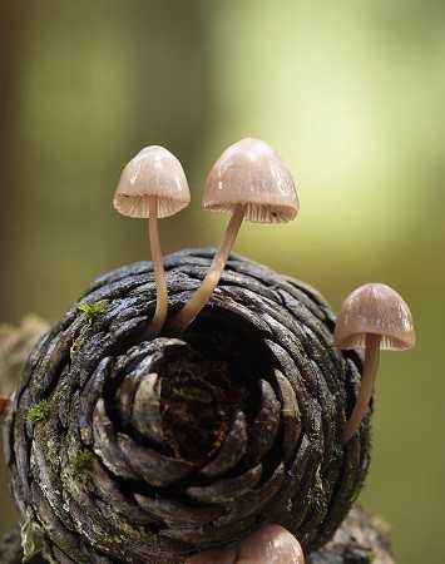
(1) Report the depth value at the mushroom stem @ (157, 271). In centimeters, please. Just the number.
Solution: 11.3
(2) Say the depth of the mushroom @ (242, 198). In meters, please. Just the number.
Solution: 0.110
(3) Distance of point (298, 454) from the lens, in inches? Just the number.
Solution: 4.4
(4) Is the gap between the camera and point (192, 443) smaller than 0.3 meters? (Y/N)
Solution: Y
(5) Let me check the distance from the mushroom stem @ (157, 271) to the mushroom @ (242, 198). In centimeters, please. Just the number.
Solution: 1.3
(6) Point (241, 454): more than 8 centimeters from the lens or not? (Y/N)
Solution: Y
